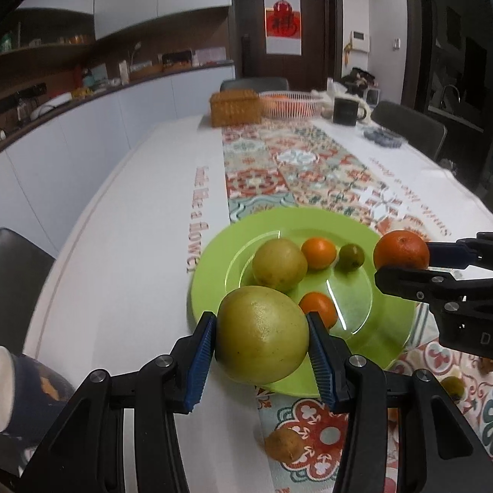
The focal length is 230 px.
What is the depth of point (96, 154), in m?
1.021
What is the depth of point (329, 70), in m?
1.615
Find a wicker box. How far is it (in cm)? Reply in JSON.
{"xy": [235, 106], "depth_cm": 60.5}
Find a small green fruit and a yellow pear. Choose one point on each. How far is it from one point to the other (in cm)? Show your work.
Small green fruit: at (351, 256), depth ≈ 22.4 cm
Yellow pear: at (279, 262), depth ≈ 19.4 cm
Offset across the image ≈ 7.6 cm
Depth offset = 22.4 - 19.4 = 3.0 cm
Straight-line distance = √(offset across the image² + depth offset²) = √(7.6² + 3.0²) = 8.2 cm
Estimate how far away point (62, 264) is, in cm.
26.5
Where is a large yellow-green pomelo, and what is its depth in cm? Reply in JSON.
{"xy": [262, 334], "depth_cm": 8.9}
